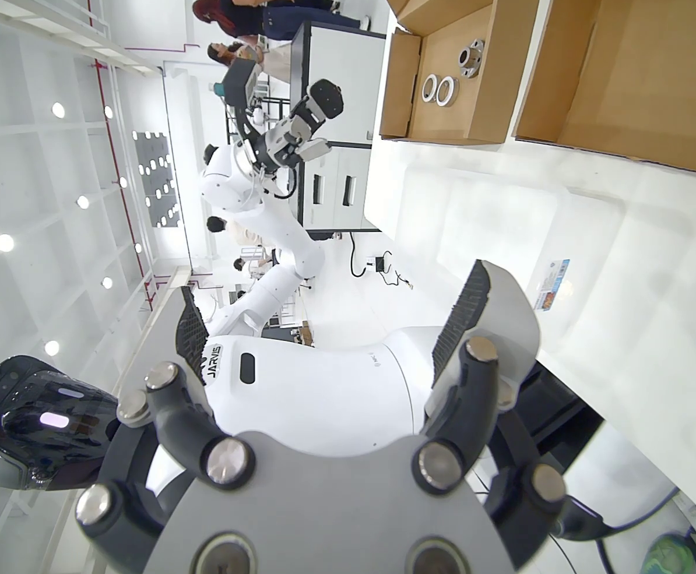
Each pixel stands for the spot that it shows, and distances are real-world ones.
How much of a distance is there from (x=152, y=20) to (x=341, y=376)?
6468mm

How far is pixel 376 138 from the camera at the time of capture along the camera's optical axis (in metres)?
0.79

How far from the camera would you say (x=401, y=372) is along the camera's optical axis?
1.670 feet

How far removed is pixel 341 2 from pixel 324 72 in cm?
261.8

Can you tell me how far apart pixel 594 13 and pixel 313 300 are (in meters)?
4.60

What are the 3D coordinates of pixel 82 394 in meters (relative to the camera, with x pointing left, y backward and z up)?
(0.440, -0.433, -0.179)

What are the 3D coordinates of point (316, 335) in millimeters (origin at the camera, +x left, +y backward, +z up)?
(559, -4509, -790)

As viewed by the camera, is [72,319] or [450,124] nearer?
[450,124]

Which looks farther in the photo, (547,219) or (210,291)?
(210,291)

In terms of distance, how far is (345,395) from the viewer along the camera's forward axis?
18.24 inches

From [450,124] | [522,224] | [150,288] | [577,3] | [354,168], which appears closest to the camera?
[577,3]

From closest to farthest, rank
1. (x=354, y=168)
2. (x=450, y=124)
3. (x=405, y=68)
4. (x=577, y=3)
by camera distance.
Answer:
(x=577, y=3) < (x=450, y=124) < (x=405, y=68) < (x=354, y=168)

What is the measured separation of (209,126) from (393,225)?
5648 mm

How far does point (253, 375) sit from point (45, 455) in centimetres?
31.2

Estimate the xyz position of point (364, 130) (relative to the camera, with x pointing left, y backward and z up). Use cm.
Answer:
(-5.4, -105.8, 61.0)

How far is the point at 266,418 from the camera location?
15.74 inches

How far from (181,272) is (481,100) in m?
6.72

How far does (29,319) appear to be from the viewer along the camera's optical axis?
3021 millimetres

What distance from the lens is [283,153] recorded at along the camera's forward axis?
399mm

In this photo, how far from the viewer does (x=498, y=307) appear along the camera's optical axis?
8.4 centimetres

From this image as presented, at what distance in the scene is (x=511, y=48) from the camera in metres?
0.34

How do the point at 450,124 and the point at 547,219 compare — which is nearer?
the point at 547,219

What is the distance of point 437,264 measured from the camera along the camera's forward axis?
58.2 cm
